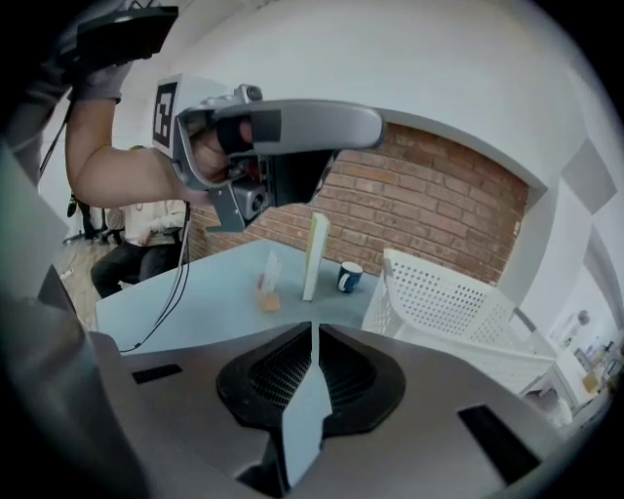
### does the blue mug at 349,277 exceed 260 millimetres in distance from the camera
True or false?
True

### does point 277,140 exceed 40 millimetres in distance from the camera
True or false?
True

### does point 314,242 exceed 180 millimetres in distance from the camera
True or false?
True

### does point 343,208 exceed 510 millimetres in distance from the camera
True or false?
True

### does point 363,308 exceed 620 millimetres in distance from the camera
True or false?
False

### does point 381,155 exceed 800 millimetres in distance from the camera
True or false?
False

